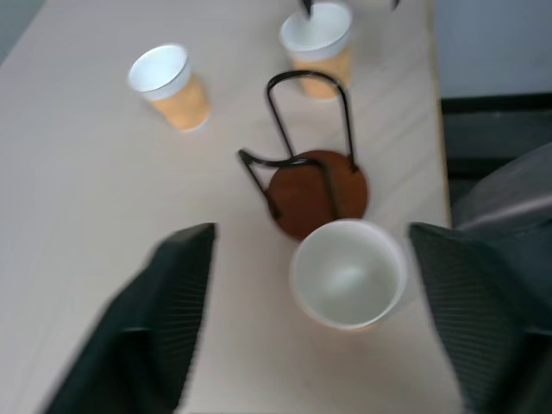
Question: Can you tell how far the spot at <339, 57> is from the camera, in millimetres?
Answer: 357 millimetres

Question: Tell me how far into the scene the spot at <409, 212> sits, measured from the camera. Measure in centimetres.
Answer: 32.1 centimetres

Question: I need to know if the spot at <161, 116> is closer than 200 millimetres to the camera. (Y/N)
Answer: N

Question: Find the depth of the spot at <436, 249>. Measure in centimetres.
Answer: 8.9 centimetres

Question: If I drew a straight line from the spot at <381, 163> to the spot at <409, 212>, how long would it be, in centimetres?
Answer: 6.1 centimetres

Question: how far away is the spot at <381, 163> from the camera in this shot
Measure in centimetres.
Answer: 35.0 centimetres

